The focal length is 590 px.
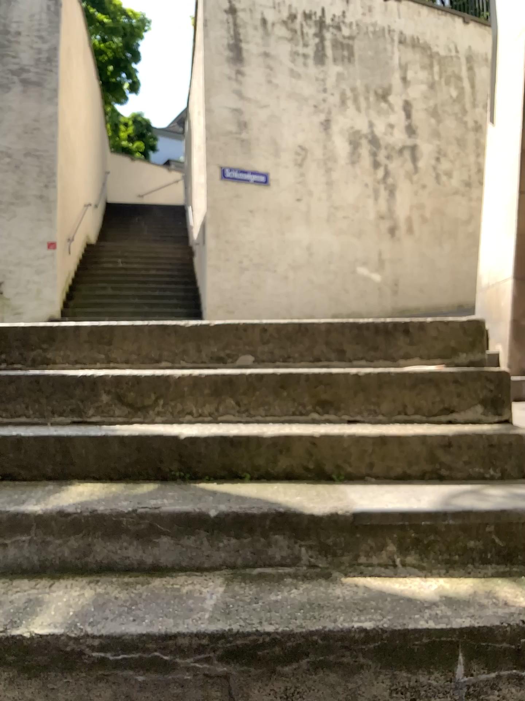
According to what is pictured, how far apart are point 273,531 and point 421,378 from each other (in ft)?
2.72

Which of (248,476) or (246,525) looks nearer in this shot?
(246,525)

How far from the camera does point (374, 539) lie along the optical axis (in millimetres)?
1485

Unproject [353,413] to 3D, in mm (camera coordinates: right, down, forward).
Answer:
(308, 224, 2041)

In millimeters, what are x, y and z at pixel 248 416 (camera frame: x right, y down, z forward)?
(-51, 233, 2033)

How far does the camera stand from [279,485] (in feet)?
5.62

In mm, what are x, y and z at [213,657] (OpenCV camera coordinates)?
(-102, 623, 1195)

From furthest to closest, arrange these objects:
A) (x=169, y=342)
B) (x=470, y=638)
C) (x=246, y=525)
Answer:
(x=169, y=342) → (x=246, y=525) → (x=470, y=638)

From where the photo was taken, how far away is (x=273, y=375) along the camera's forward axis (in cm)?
207

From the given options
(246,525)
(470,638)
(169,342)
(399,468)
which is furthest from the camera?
(169,342)

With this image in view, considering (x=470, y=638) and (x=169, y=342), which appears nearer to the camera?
(x=470, y=638)

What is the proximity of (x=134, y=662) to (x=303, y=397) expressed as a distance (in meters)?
1.05

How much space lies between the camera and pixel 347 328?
2295 millimetres

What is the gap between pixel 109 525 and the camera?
4.88ft

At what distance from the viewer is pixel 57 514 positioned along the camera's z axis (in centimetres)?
148

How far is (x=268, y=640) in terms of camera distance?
3.91 feet

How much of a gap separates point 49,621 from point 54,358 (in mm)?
1259

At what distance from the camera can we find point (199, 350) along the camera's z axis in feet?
7.62

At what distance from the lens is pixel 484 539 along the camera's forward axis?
1486 millimetres

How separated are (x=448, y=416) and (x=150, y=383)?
40.8 inches

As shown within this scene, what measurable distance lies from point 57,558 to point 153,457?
0.40 meters

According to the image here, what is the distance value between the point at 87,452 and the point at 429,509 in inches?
39.1
